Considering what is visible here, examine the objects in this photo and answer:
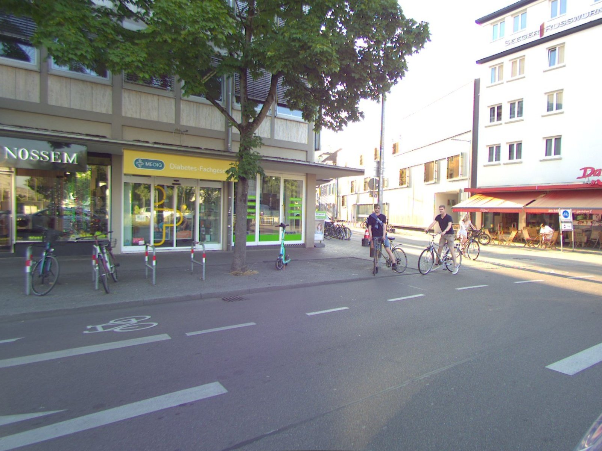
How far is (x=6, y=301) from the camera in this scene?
20.6 ft

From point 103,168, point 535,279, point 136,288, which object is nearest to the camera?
point 136,288

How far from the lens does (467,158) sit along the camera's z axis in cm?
2873

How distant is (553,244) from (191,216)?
18553 millimetres

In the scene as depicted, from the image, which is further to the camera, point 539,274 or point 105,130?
point 105,130

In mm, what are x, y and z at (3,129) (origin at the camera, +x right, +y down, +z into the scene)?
(-6804, -2115, 8904)

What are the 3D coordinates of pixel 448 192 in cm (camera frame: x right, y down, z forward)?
(1371, -294, 3413)

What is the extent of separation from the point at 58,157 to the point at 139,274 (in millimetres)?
3649

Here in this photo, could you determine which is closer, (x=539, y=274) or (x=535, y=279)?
(x=535, y=279)

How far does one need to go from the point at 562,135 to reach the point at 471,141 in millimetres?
6125

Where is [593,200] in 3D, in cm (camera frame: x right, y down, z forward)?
(1566, -126, 1926)

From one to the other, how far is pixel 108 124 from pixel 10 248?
4335 millimetres

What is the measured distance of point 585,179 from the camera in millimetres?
21696

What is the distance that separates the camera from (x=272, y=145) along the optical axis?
581 inches

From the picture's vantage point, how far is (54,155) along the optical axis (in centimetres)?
963

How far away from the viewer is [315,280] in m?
8.61

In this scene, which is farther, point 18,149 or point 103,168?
point 103,168

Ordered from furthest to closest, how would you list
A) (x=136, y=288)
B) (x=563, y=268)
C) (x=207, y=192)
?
(x=207, y=192), (x=563, y=268), (x=136, y=288)

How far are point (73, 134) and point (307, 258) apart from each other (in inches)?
285

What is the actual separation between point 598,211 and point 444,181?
46.9 ft

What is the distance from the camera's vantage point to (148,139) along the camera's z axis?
40.5ft

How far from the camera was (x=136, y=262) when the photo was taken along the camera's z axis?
34.3ft

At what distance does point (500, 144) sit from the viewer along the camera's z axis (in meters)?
26.6
